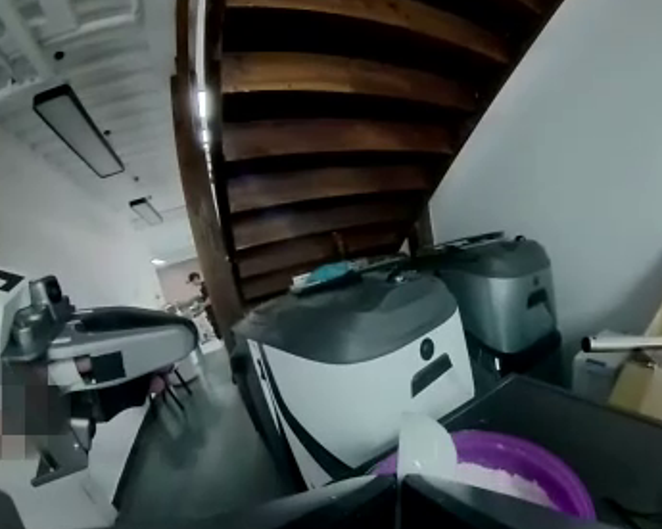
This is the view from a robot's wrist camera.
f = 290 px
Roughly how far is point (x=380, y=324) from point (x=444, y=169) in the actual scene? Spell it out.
One hundred thirty-seven centimetres.
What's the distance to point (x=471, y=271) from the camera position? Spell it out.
Ninety-six centimetres.
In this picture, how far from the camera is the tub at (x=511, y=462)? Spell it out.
Seventeen centimetres.
